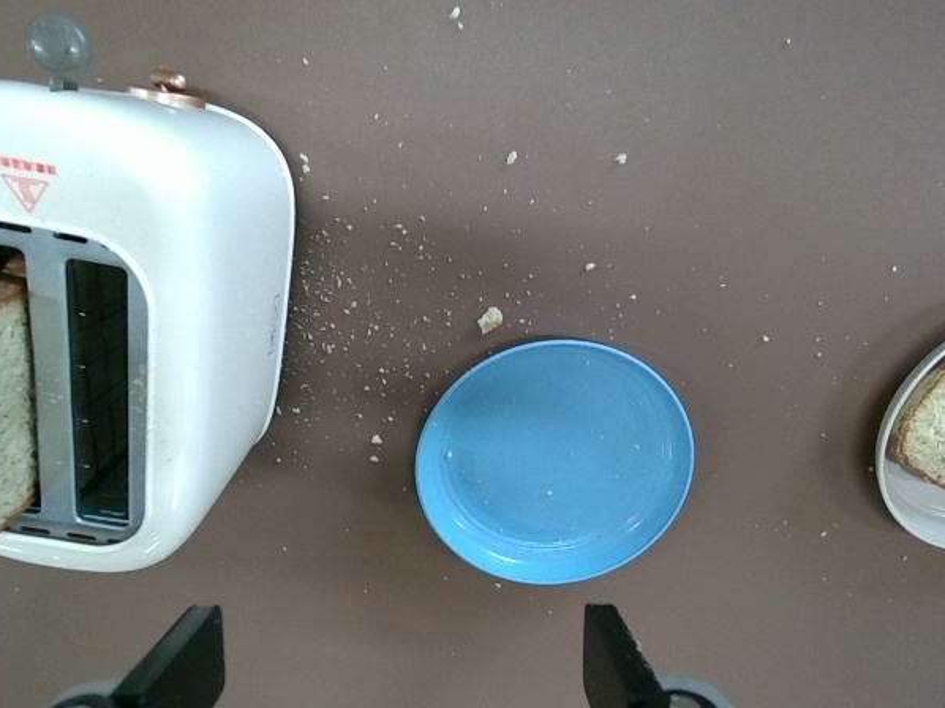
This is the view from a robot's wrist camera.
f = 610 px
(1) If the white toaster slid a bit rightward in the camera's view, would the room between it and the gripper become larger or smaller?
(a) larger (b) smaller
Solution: b
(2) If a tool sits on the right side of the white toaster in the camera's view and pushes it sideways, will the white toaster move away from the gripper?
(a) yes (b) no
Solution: a
